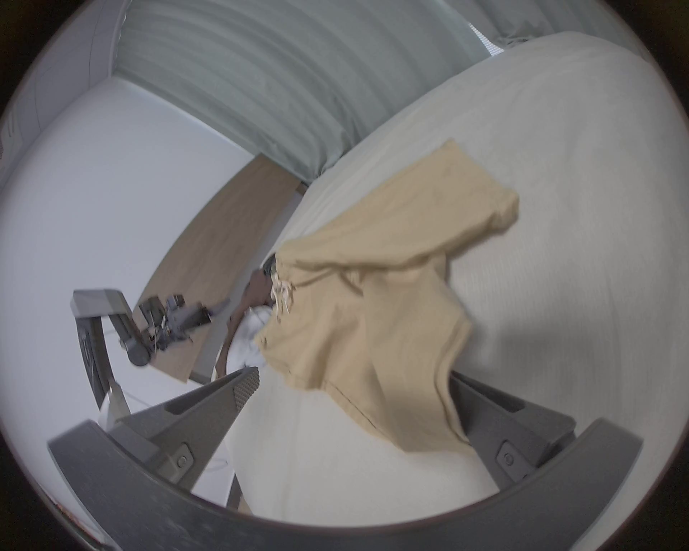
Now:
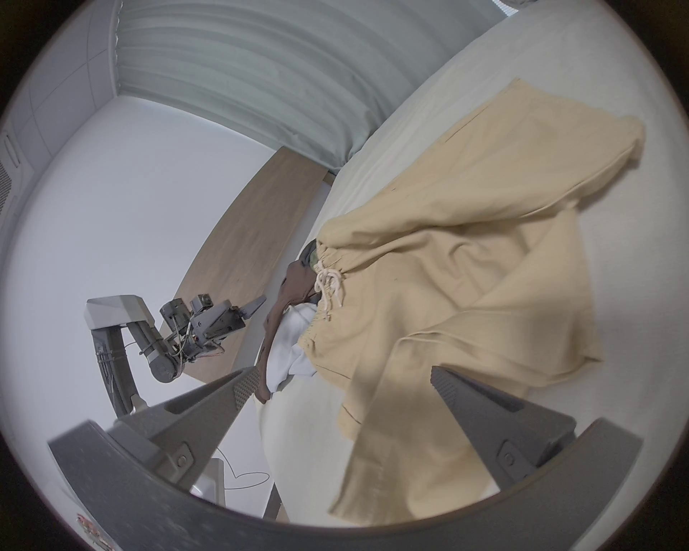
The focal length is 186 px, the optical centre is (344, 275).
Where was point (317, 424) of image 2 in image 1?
[264, 401]
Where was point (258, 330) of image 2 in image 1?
[221, 327]
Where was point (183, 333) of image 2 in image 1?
[158, 325]
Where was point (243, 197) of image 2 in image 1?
[217, 200]
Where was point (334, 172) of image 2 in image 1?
[306, 184]
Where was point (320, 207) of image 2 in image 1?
[289, 216]
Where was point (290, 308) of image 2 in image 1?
[250, 309]
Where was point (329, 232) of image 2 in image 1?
[283, 252]
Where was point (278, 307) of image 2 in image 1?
[240, 308]
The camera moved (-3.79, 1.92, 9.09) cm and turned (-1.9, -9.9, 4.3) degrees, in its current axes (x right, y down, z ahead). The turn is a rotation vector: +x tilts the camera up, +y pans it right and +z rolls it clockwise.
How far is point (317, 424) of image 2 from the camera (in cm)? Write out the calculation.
Same point in image 1: (264, 401)
Lens distortion: too large to triangulate
Estimated depth ≈ 21.0 cm
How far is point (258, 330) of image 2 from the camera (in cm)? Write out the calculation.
Same point in image 1: (221, 327)
Lens distortion: too large to triangulate
Estimated depth ≈ 83.0 cm
